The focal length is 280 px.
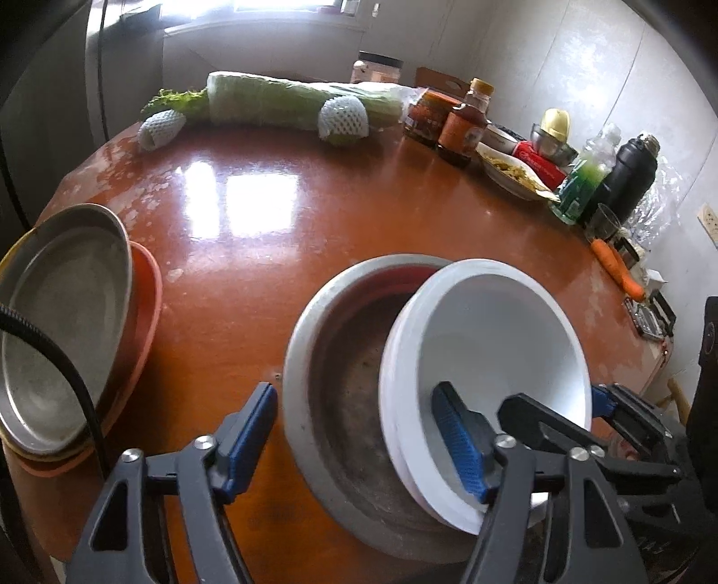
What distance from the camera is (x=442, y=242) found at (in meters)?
0.234

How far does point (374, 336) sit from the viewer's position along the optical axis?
149 mm

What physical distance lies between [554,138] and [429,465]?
60.1 cm

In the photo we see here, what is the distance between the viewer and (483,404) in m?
0.126

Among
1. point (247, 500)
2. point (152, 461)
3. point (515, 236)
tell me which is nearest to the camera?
point (152, 461)

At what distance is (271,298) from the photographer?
162 millimetres

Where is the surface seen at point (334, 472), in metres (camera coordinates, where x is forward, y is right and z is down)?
(0.082, -0.008, 0.053)

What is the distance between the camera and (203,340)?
0.136m

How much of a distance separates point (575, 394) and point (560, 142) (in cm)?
53.7

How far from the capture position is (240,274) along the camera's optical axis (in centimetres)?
16.6

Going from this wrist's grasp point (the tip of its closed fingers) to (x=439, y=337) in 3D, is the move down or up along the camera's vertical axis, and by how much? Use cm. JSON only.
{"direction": "up", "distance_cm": 2.4}

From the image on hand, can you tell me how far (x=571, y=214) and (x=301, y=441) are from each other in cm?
54.9

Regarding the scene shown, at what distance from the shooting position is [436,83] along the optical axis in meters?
0.888

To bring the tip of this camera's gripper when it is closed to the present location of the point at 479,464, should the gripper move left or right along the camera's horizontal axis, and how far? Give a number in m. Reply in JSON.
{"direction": "right", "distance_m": 0.035}

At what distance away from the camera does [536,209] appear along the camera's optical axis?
1.225ft

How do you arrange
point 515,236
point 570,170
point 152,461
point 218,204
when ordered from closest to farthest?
point 152,461, point 218,204, point 515,236, point 570,170

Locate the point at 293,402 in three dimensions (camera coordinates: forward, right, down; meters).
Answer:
(0.089, -0.021, 0.030)

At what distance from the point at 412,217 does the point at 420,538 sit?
0.246m

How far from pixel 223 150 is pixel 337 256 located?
0.222 metres

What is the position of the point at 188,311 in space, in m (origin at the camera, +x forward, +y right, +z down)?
(0.143, -0.100, -0.002)

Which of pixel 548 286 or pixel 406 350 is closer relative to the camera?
pixel 406 350

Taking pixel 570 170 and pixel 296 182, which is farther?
pixel 570 170

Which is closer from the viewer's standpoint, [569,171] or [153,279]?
[153,279]

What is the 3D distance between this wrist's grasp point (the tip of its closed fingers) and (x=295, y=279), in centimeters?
8.1

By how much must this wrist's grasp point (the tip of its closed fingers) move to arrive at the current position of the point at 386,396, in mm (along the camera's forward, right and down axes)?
(-55, 9, -11)

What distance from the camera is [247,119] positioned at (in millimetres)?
290

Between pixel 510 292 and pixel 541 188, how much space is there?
0.447 m
